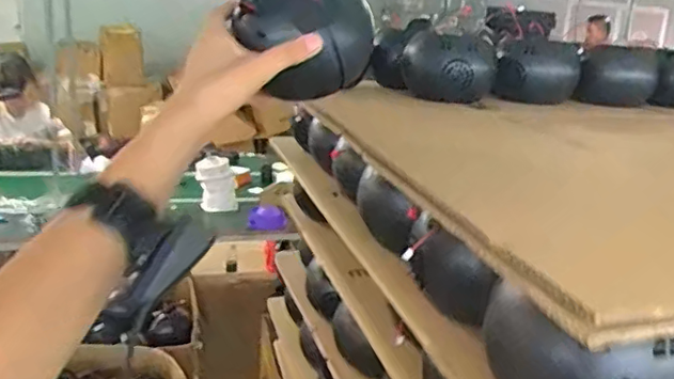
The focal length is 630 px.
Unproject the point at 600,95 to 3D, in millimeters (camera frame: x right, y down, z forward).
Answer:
(397, -142, 913)

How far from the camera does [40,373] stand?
16.38 inches

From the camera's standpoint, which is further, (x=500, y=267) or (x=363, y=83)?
(x=363, y=83)

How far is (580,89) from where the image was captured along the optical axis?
90.8 centimetres

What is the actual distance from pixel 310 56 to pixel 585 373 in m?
0.34

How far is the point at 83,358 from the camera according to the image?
1.60 meters

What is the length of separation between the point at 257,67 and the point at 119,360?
1271mm

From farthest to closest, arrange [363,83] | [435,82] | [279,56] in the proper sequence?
[363,83] > [435,82] > [279,56]

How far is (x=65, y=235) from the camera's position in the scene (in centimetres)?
45.9

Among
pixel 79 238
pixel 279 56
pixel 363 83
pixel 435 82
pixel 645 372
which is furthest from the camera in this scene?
pixel 363 83

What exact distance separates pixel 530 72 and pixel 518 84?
2.5cm

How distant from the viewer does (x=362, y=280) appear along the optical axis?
0.78 m

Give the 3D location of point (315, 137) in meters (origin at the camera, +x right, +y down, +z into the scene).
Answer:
(-0.028, -0.072, 0.873)

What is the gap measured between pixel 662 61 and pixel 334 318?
0.62m

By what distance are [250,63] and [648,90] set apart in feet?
2.17

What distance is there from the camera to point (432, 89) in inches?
33.73

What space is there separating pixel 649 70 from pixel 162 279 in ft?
2.52

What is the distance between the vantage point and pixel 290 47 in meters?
0.53

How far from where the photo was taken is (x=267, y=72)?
52.4 cm

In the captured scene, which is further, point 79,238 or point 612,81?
point 612,81

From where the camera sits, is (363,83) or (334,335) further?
(363,83)

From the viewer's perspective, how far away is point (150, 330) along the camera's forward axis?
1786mm

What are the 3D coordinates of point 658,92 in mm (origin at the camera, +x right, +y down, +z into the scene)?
(487, -148, 910)
